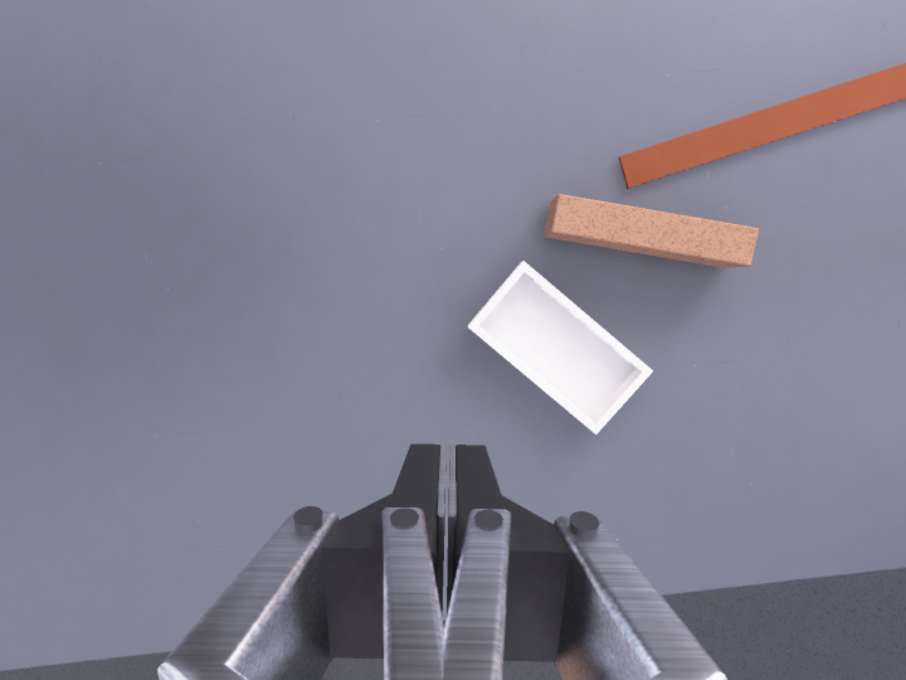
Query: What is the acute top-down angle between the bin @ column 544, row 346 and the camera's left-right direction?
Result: Around 40°
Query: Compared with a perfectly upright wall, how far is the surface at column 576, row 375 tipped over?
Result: Around 90°
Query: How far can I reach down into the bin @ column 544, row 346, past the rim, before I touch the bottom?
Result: Around 1.3 centimetres
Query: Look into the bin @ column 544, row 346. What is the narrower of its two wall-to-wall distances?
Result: Around 4.3 centimetres
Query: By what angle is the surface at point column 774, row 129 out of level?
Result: Around 0°
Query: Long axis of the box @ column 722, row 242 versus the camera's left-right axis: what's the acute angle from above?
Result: Around 10°
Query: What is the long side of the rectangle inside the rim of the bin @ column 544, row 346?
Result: Around 9.4 centimetres
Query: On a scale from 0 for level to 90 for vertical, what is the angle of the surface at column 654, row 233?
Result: Around 0°
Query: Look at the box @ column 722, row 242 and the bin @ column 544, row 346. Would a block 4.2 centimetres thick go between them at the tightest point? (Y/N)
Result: N
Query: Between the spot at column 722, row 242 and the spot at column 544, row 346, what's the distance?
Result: Around 11.7 centimetres
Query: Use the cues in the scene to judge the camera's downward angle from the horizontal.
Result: Around 84°
